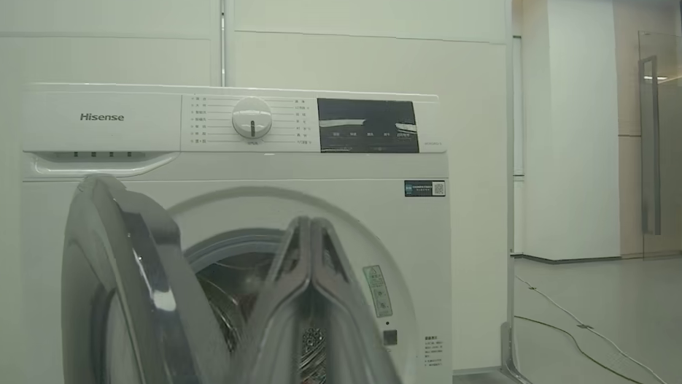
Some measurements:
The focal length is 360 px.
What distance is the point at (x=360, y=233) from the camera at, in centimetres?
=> Approximately 49.8 cm
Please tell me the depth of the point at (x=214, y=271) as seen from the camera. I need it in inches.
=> Approximately 18.5 in
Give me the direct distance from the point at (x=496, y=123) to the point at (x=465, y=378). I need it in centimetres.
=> Approximately 85.0 cm
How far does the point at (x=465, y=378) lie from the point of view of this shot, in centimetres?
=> Approximately 129.4 cm
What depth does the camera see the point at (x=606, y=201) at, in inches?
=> Approximately 120.4 in
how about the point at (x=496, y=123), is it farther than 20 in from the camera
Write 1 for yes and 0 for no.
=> 1
